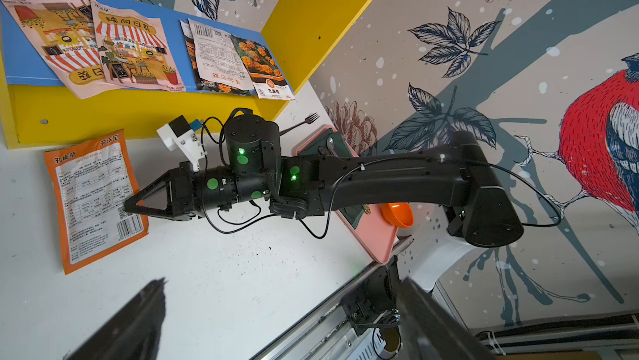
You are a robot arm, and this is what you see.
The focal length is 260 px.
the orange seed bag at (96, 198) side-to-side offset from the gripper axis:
29.0 cm left
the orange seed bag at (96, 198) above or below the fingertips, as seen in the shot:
above
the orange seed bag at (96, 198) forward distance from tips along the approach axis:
25.9 cm
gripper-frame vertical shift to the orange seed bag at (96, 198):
16.3 cm down
